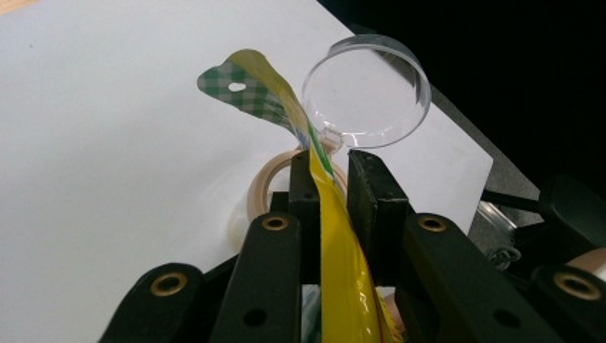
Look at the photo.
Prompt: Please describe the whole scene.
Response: A black gripper holds a shiny yellow item with a green checkered end above a white table. Behind it are a clear round item and a beige ring that looks like a roll of tape. To the right, beyond the table edge, there is a dark area with some black and metallic parts near the floor.

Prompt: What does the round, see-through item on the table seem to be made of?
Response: It seems to be made of clear plastic.

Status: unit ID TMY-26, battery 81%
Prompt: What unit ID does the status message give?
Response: TMY-26

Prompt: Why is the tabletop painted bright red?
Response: The tabletop isn't red; it is white.

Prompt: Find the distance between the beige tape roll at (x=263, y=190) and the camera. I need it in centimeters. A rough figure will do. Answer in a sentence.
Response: The beige tape roll at (x=263, y=190) sits about 21 cm away.

